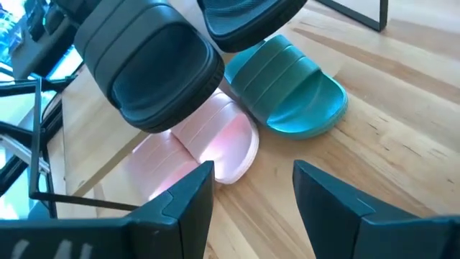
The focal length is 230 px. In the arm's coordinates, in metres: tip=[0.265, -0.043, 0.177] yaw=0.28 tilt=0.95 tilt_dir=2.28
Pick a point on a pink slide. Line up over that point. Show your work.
Pink slide: at (212, 144)
Where the gripper would land: (330, 215)
Gap right in the image ~ -0.124 m
Gap up in the image ~ 0.091 m
Image right, in the arm's axes = (cos(yaw), sin(yaw)) = (cos(0.28), sin(0.28)) = (0.961, 0.276)
Image up, in the arm's axes = (-sin(yaw), cos(yaw)) = (-0.276, 0.961)
Move = gap right * image right + gap up * image up = -0.124 * (0.961, 0.276) + 0.091 * (-0.276, 0.961) = (-0.144, 0.053) m
New position = tip + move = (0.265, -0.043) + (-0.144, 0.053) = (0.121, 0.010) m
Distance to move = sqrt((-0.144)**2 + 0.053**2) = 0.153 m
Lined up to begin with (within 0.02 m)? 0.153 >= 0.02, so no
